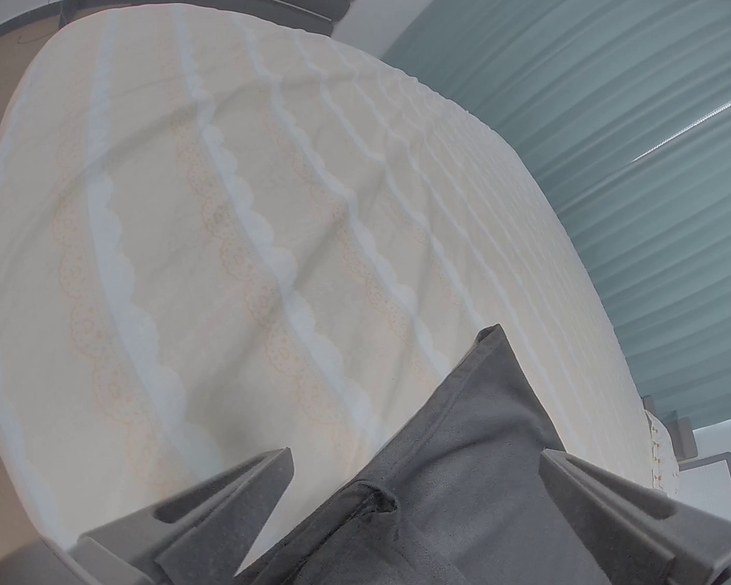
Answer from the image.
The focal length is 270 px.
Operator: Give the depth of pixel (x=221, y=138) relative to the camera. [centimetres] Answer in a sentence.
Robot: The camera is separated from pixel (x=221, y=138) by 16.9cm.
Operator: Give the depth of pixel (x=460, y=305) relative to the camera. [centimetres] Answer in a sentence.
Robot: The camera is separated from pixel (x=460, y=305) by 23.6cm.
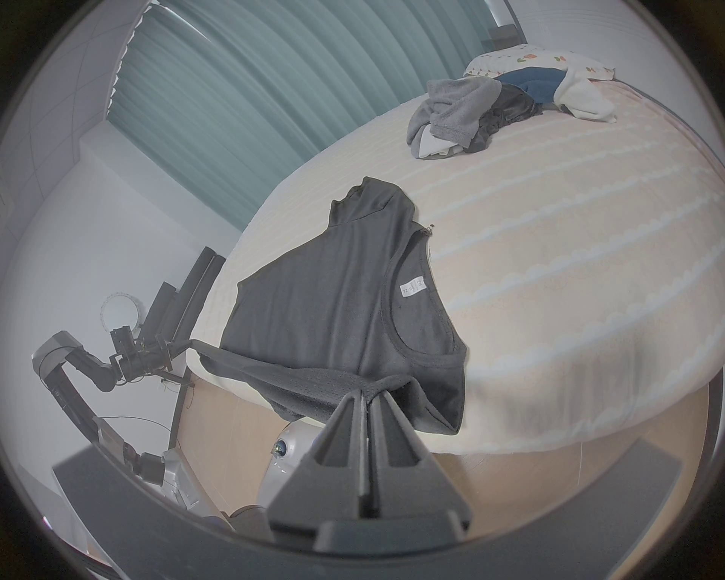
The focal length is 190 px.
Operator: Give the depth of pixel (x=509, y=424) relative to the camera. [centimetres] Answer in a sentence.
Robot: The camera is separated from pixel (x=509, y=424) by 12.0cm.
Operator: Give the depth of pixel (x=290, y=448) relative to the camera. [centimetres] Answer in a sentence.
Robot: The camera is separated from pixel (x=290, y=448) by 38.7cm.
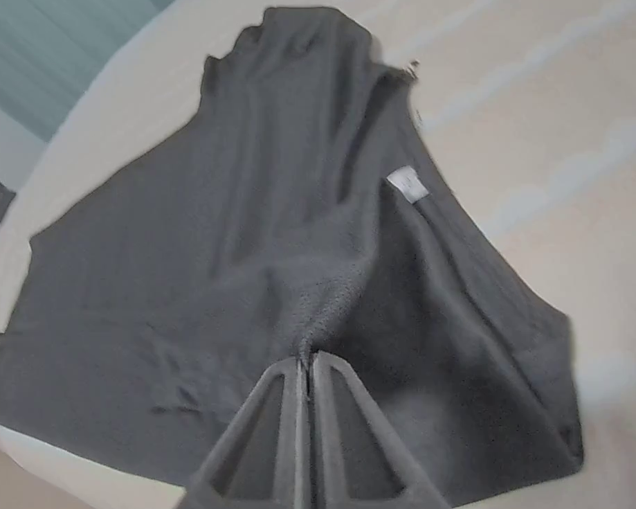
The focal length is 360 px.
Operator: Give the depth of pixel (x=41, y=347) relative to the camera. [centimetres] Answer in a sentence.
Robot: The camera is separated from pixel (x=41, y=347) by 31.9cm.
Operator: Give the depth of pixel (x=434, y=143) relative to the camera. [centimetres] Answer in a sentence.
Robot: The camera is separated from pixel (x=434, y=143) by 18.5cm.
